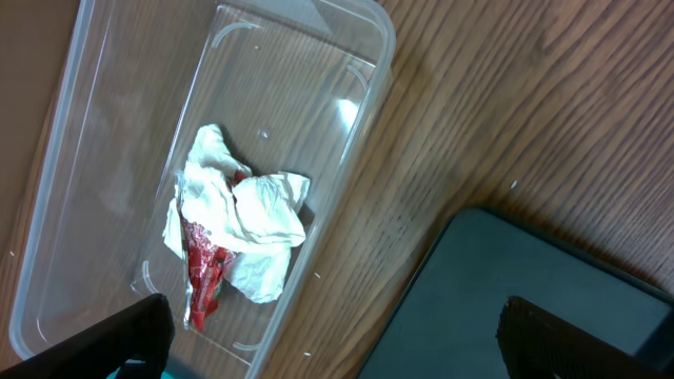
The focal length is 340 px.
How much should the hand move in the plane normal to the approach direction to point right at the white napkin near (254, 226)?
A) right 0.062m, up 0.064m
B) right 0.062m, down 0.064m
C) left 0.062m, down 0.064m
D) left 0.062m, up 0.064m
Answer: C) left 0.062m, down 0.064m
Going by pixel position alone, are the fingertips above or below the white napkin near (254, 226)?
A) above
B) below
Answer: B) below
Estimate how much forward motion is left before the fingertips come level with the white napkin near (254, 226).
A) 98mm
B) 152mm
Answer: B) 152mm
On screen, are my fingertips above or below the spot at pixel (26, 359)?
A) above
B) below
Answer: A) above
